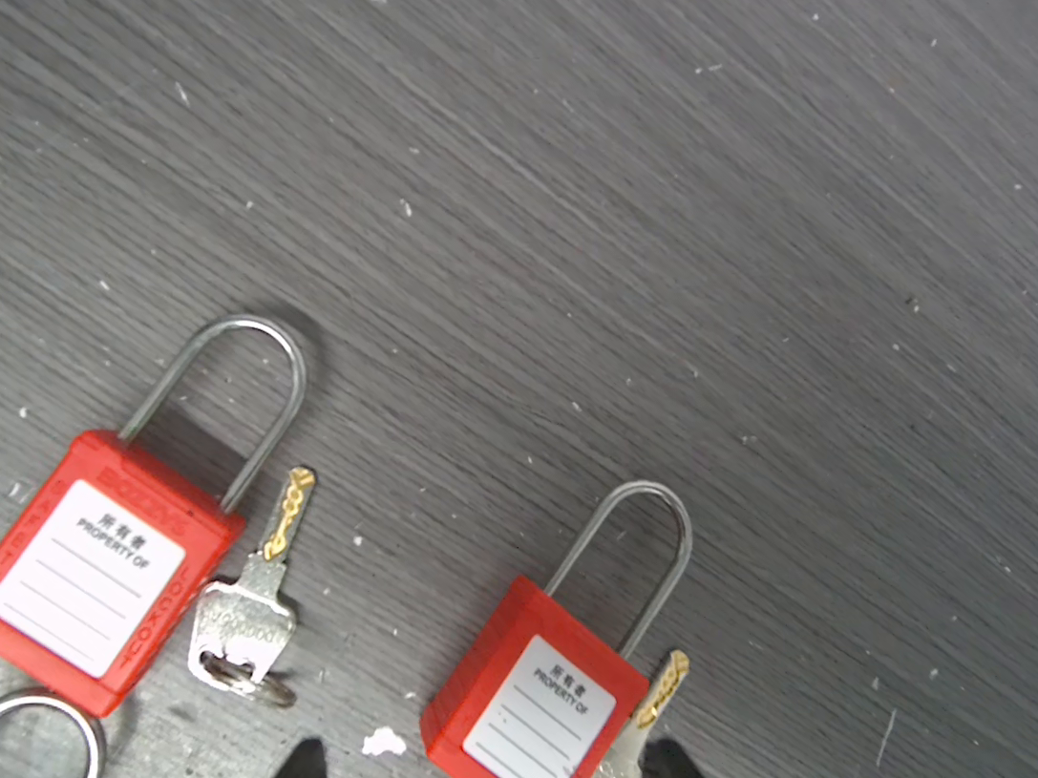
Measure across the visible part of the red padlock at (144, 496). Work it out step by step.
Real size ≈ 3.9 cm
Endpoints: (73, 444), (224, 555)
Size in pixels = √((224 - 73)² + (555 - 444)²) = 187 px
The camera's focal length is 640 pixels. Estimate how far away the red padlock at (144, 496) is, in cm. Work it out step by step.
Distance = focal length · real size / size in pixels = 640 · 3.9 / 187 = 13.3 cm
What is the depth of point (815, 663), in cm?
19.4
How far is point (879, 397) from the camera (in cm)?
20.3
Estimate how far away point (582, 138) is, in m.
0.185
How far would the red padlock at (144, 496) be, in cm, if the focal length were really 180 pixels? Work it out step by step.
Distance = focal length · real size / size in pixels = 180 · 3.9 / 187 = 3.8 cm
